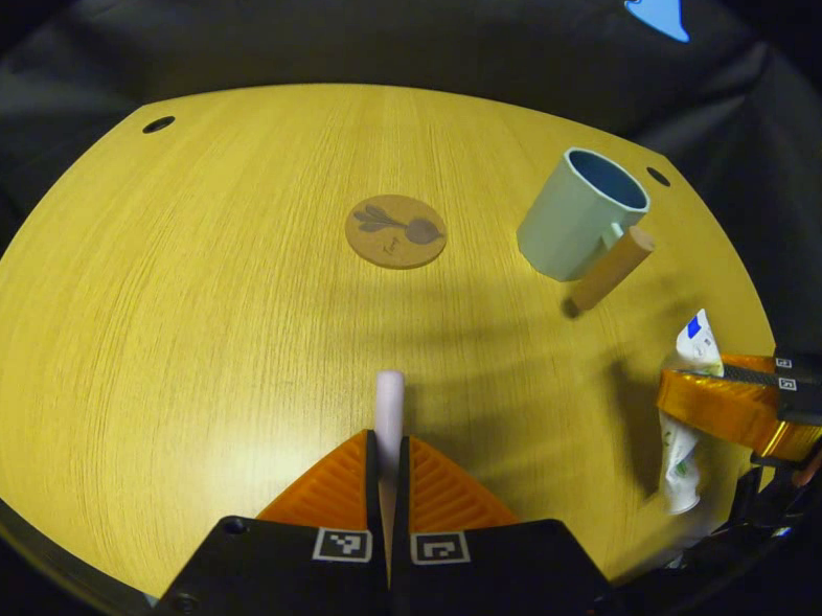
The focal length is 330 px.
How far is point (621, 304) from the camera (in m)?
0.228
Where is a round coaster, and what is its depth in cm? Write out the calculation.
Position in the image: (395, 225)
Opposite edges: (345, 231), (443, 231)
Size in pixels = 443 - 345 = 98 px
True size ~ 6.9 cm
Depth = focal length * true size / size in pixels = 330 * 6.9 / 98 = 23.2 cm
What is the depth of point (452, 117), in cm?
34.5
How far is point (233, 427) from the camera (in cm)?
14.7
